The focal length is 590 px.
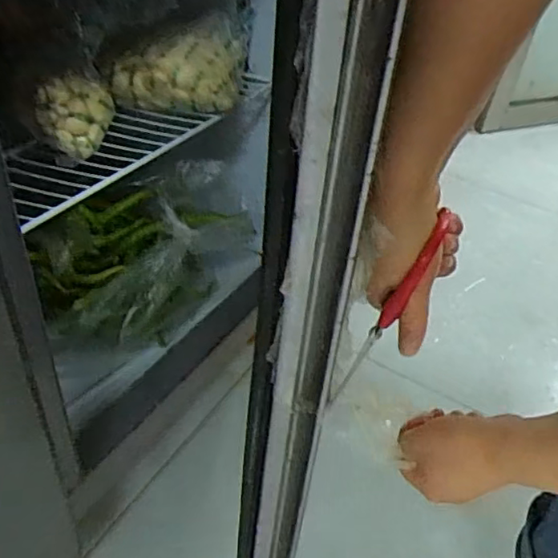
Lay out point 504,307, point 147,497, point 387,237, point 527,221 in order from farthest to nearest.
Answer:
1. point 527,221
2. point 504,307
3. point 147,497
4. point 387,237

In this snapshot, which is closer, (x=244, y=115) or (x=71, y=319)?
(x=71, y=319)

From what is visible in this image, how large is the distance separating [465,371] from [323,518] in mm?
447

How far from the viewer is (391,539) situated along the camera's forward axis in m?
0.848

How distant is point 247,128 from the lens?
913 mm

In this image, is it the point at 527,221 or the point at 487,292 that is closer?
the point at 487,292

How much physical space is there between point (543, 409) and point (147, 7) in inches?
36.60

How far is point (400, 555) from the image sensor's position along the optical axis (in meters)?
0.836

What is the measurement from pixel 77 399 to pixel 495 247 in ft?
3.479

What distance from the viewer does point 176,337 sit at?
89.6 centimetres

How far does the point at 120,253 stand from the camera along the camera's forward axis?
2.804 feet

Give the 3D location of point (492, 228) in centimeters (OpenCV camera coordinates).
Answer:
(55.2, -13.1, 152.1)

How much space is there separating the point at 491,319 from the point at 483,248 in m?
0.245

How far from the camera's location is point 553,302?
4.306 feet

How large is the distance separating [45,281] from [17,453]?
308mm

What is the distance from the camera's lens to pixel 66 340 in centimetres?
77.4

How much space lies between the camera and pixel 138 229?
0.864 metres

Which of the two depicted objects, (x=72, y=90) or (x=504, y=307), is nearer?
(x=72, y=90)

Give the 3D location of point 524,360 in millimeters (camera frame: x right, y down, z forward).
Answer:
(489, 162, 1172)

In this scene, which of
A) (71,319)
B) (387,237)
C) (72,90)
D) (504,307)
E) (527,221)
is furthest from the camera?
(527,221)

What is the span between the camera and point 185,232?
86.0 cm

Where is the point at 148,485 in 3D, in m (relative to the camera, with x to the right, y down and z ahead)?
(-0.193, 0.305, 0.871)

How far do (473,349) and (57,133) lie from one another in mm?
891
